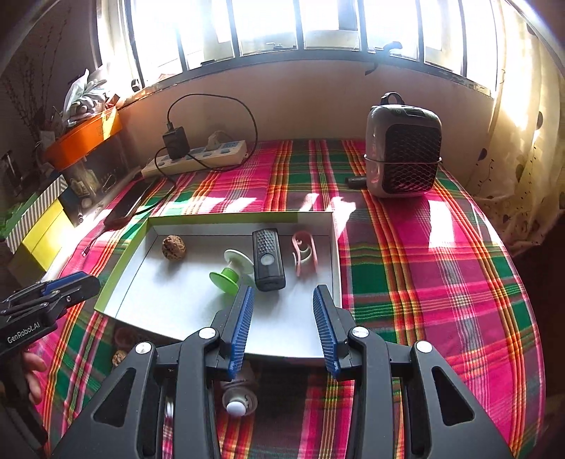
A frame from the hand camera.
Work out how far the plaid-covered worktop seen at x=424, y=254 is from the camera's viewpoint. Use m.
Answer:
0.210 metres
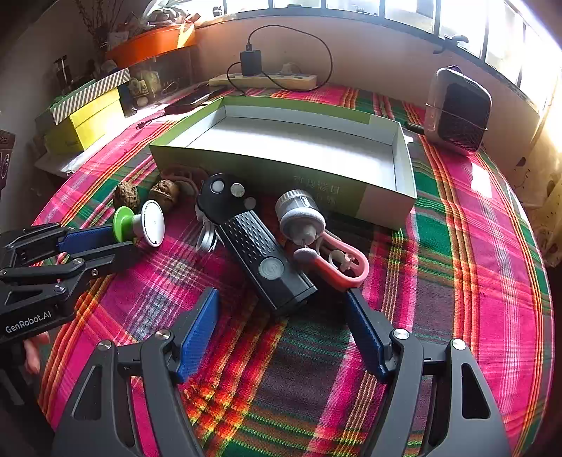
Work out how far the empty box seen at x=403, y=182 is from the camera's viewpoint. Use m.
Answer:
0.158 metres
